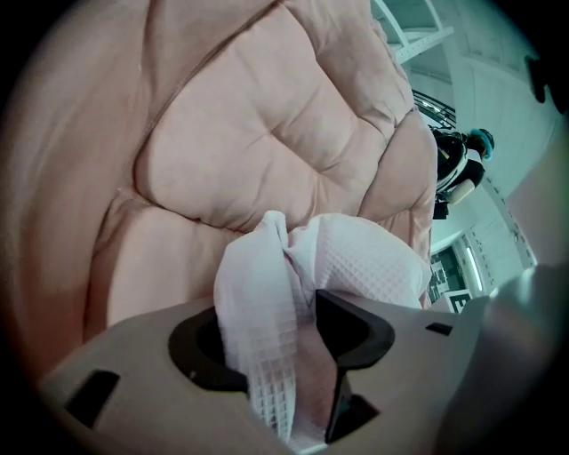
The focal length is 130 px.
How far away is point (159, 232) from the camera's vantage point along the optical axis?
8.9 centimetres

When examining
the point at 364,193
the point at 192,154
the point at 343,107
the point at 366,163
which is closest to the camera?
the point at 192,154

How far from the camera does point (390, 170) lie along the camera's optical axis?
229 millimetres

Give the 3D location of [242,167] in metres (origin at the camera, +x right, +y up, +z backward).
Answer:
(-0.042, 0.058, -0.125)

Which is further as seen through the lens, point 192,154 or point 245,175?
point 245,175

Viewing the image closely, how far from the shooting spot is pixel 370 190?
24.8 centimetres

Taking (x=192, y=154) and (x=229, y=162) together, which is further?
(x=229, y=162)

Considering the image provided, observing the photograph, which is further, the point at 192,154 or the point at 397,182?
the point at 397,182

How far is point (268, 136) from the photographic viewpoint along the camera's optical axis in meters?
0.141

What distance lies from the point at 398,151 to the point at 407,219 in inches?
5.97

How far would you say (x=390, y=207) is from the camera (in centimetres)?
23.7

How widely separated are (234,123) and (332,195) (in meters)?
0.178

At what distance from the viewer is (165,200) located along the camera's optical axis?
94mm

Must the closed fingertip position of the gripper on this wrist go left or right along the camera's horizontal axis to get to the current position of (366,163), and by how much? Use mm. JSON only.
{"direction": "right", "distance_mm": 146}

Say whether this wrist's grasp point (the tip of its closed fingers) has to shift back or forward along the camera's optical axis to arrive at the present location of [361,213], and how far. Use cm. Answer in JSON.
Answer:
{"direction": "forward", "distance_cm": 14.7}

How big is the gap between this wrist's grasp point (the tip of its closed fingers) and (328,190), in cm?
16.9

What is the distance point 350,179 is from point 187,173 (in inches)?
9.35

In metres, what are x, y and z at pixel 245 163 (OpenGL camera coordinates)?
(-0.039, 0.064, -0.126)

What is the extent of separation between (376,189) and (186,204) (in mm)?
317

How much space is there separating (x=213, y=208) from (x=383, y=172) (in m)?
0.315

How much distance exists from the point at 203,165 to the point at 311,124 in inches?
5.76

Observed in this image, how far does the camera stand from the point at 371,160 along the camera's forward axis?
0.217 m

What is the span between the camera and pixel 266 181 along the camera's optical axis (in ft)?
0.486

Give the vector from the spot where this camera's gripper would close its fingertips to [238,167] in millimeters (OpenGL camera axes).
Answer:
(-53, 111, -13)

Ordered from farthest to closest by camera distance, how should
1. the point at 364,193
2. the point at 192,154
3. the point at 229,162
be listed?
1. the point at 364,193
2. the point at 229,162
3. the point at 192,154

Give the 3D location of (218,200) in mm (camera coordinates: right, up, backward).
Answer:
(-65, 25, -122)

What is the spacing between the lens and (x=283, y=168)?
6.40 inches
